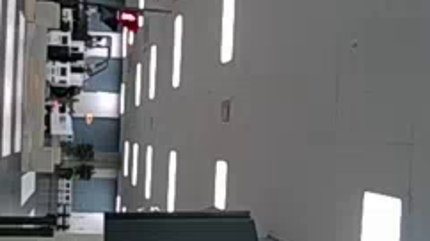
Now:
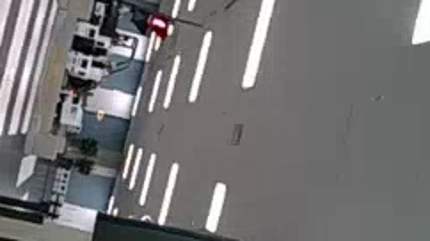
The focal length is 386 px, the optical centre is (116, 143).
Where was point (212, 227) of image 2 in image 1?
[220, 205]
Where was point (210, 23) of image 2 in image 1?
[178, 7]
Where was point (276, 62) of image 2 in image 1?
[249, 32]
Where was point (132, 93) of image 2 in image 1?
[116, 91]
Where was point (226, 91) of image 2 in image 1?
[207, 70]
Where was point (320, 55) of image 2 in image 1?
[291, 16]
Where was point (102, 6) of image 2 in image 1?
[68, 11]
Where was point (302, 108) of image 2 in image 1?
[284, 71]
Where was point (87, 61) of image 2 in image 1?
[66, 68]
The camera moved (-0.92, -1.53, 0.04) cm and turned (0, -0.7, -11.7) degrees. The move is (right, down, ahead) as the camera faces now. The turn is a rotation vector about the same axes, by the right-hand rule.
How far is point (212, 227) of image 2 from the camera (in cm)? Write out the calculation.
Match in image 1: (220, 205)
Lens distortion: small
Without the rotation = (220, 205) rotated by (0, 0.7, 11.7) degrees = (210, 226)
Disparity in x = 210 − 212 = -2 px, too small to triangulate
Depth by eye ≈ 441.0 cm
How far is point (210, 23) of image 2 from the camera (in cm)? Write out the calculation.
Match in image 1: (178, 7)
Lens distortion: small
Without the rotation = (178, 7) rotated by (0, 0.7, 11.7) degrees = (209, 23)
Disparity in x = 209 − 210 = -1 px, too small to triangulate
Depth by eye ≈ 652.5 cm
